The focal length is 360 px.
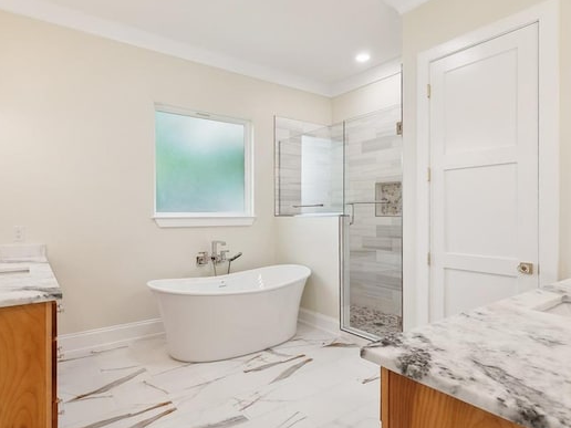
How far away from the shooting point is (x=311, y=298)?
359 centimetres

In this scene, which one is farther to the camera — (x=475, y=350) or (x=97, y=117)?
(x=97, y=117)

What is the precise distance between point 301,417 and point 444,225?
1.48 m

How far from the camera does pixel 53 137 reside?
8.98ft

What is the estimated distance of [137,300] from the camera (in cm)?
314

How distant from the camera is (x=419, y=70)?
8.27ft

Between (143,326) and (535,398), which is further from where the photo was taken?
(143,326)

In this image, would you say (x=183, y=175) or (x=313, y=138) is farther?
(x=313, y=138)

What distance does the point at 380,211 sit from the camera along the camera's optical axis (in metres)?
3.61

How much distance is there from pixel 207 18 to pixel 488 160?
7.80ft

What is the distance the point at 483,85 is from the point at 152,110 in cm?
262

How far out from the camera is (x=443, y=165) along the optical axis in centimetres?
237

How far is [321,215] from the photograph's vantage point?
141 inches

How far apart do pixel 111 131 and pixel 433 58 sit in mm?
2568

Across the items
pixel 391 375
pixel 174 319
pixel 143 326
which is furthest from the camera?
pixel 143 326

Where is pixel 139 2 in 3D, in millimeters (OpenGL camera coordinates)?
(-1108, 1607, -2692)

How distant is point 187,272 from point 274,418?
178 cm

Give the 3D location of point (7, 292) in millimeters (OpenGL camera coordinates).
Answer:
(-1016, -287, -1284)

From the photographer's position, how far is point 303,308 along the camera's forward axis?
3666mm

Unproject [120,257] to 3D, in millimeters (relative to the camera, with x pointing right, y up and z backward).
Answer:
(-1422, -371, -3040)

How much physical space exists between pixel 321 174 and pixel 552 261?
258 cm

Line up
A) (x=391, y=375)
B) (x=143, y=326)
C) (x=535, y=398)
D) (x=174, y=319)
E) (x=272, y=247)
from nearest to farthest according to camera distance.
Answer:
(x=535, y=398) → (x=391, y=375) → (x=174, y=319) → (x=143, y=326) → (x=272, y=247)

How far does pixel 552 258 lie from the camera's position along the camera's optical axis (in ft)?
6.19
